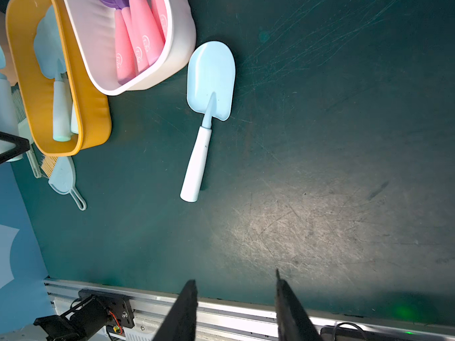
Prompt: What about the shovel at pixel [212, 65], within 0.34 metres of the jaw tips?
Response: Yes

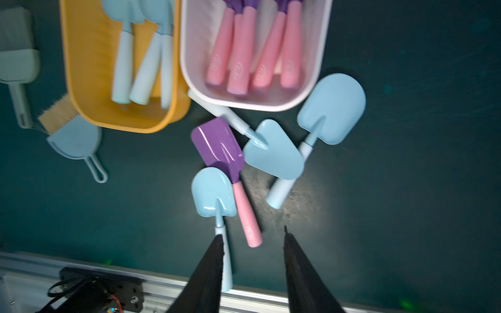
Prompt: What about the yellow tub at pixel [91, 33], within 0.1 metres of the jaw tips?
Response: No

